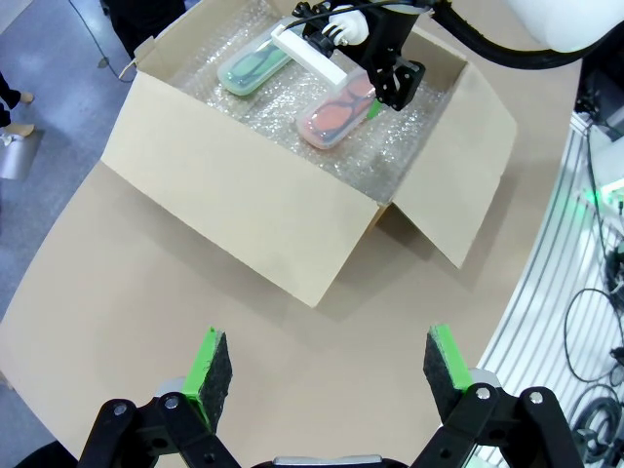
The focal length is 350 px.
Question: Along the viewing direction, how far away is point (x=225, y=84)?
Answer: Approx. 45.4 cm.

Question: quick check: point (x=604, y=146) or point (x=48, y=49) closer to cam?
Answer: Point (x=604, y=146).

Question: Depth reading at point (x=165, y=92)?
Answer: Approx. 36.6 cm.

Question: What distance is point (x=563, y=189) from the camera at?
Answer: Approx. 62.3 cm.

Question: camera to point (x=26, y=258) distance pls
Answer: Approx. 136.9 cm.

Question: Is point (x=208, y=58) less than 100 cm out from the lens?
Answer: Yes.

